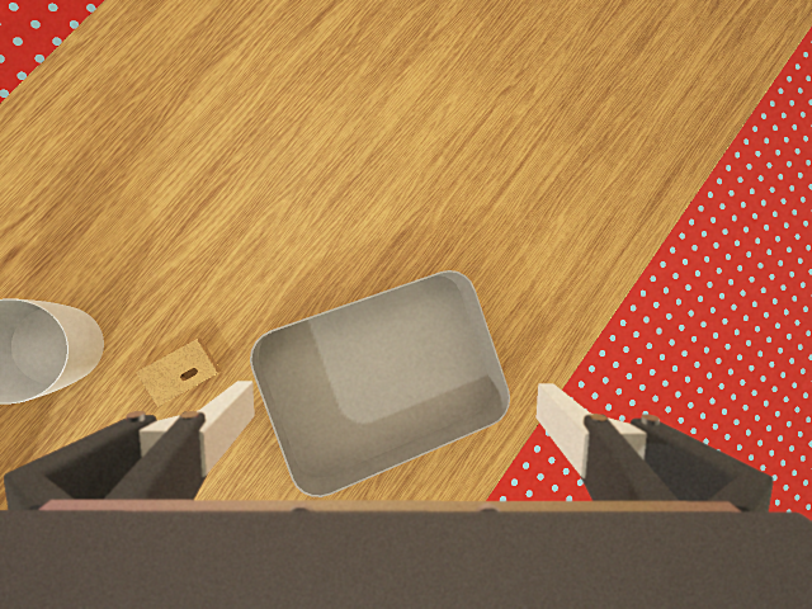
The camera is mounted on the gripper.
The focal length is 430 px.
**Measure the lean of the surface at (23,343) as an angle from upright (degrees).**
90°

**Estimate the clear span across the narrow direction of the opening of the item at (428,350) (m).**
0.186 metres

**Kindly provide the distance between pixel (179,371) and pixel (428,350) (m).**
0.286 metres

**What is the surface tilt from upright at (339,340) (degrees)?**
90°

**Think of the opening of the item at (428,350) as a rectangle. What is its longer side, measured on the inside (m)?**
0.260 metres

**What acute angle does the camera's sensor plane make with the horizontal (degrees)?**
11°

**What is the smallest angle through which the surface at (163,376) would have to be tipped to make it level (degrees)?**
0°

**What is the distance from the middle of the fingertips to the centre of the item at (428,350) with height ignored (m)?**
0.062 metres

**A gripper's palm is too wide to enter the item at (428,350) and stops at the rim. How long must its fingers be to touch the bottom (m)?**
0.050 metres

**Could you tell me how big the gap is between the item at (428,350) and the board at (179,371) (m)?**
0.042 metres

